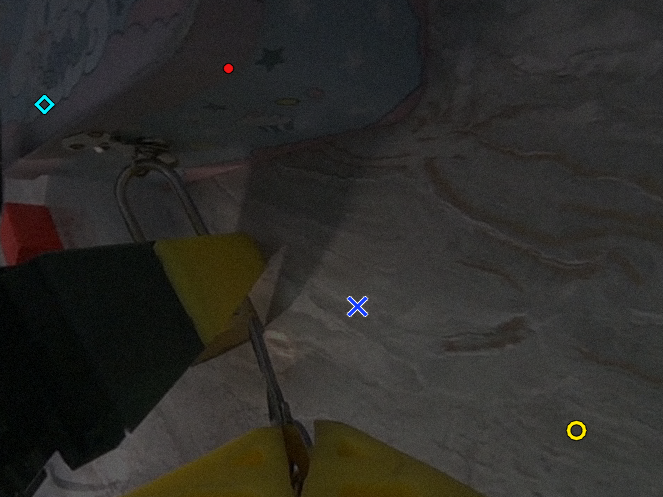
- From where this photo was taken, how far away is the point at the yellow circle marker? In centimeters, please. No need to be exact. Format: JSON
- {"result_cm": 12}
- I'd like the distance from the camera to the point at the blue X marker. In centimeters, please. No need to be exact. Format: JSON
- {"result_cm": 17}
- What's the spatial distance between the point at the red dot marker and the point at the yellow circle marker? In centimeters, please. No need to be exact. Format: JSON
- {"result_cm": 11}
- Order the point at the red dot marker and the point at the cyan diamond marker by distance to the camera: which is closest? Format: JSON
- {"result": "point at the red dot marker"}
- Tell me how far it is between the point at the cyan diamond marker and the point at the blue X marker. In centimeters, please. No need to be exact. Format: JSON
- {"result_cm": 11}
